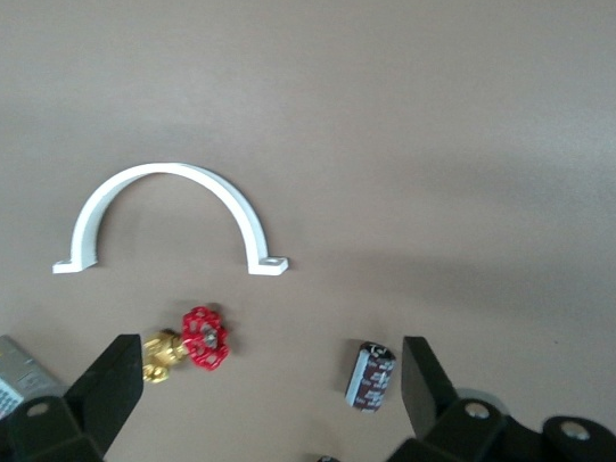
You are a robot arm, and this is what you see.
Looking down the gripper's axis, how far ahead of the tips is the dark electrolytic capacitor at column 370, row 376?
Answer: 0.174 m in the pointing direction.
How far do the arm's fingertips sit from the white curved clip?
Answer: About 0.189 m straight-line.
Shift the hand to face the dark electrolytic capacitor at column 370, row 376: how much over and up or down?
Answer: That's 0.066 m right and 0.097 m down.
